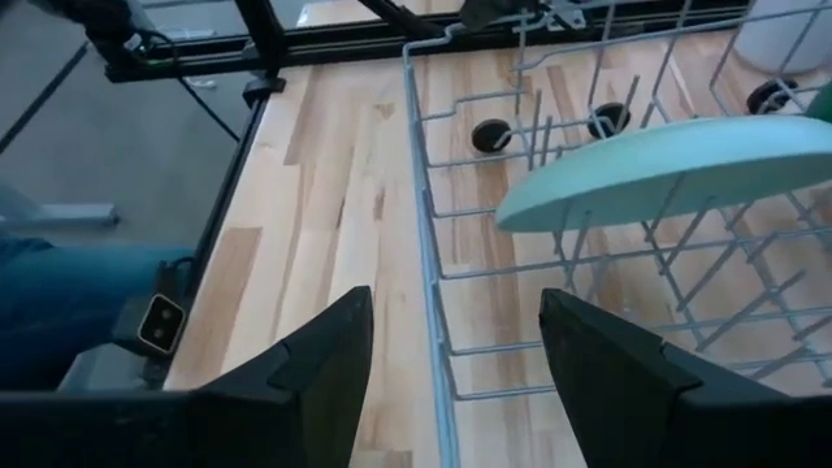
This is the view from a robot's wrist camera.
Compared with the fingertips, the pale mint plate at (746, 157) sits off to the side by 4.8 in to the right.
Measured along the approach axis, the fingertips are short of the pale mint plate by 3.0 in.
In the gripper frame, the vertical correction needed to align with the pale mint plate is 1.0 in up.
